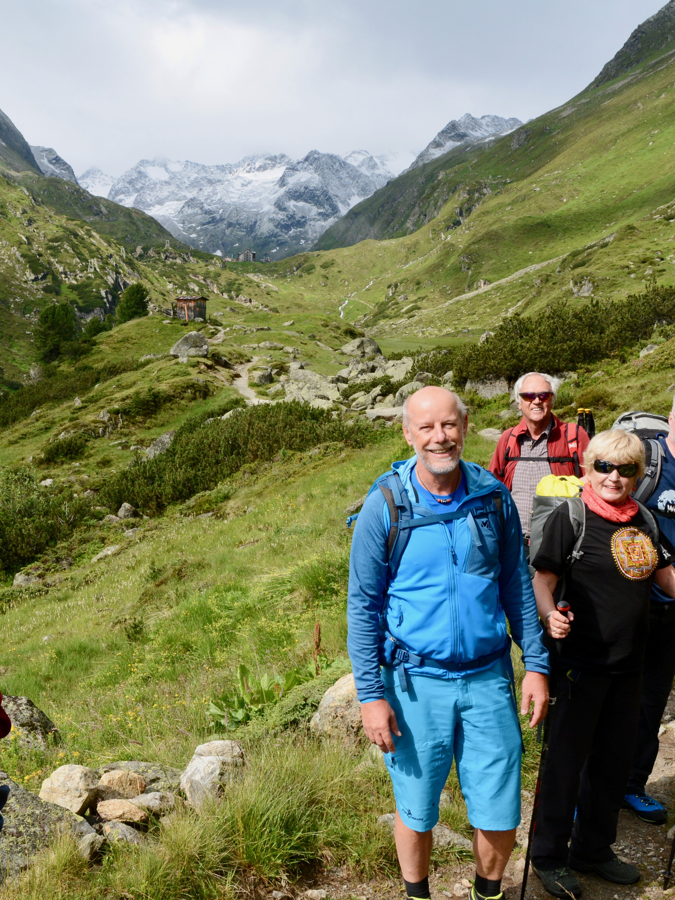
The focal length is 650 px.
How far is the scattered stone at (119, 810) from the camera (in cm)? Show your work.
Edges: (95, 808), (149, 813)
Physical span ≈ 39.8 cm
Apparent span = √((149 - 95)² + (813 - 808)²) = 54 px
Depth = focal length × physical span / apparent span = 650 × 39.8 / 54 = 479.1 cm
